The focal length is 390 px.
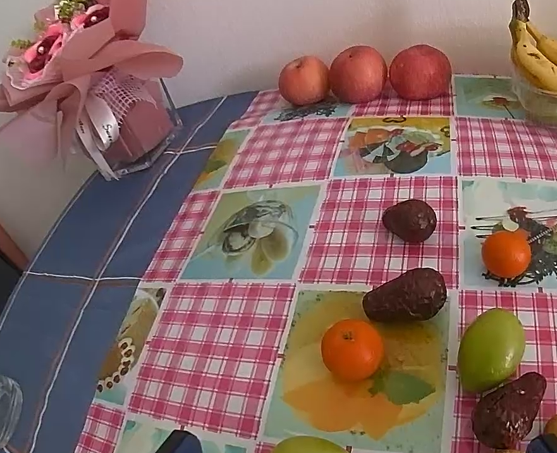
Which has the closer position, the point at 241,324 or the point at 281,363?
the point at 281,363

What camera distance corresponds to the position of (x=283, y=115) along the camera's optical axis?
0.522 meters

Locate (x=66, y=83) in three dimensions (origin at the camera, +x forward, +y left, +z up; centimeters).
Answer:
(36.4, 23.7, 16.9)

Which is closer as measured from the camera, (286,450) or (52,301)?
(286,450)

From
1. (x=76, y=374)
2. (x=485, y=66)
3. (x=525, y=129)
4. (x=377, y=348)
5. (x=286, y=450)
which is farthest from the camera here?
(x=485, y=66)

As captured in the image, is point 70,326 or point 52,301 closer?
point 70,326

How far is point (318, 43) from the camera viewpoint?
0.549 meters

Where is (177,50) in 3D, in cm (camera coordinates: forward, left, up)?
(62.6, 18.8, 31.6)

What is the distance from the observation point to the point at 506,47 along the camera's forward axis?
17.38 inches

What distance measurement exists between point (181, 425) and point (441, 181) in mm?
302

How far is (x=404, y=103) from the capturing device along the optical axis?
470mm

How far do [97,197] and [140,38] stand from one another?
0.979 ft

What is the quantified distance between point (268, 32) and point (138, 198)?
313 millimetres

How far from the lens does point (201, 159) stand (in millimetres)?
513

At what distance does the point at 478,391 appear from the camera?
7.39 inches

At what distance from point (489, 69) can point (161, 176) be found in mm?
481

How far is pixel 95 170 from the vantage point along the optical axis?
65.9 centimetres

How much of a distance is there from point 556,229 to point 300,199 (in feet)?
0.777

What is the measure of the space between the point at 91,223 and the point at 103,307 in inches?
7.33

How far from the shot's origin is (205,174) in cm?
47.4

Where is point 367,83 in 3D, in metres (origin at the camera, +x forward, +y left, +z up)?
(0.466, -0.103, 0.186)

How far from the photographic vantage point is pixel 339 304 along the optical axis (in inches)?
11.03

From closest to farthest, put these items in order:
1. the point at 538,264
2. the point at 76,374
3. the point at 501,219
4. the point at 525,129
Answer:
the point at 538,264 < the point at 501,219 < the point at 76,374 < the point at 525,129
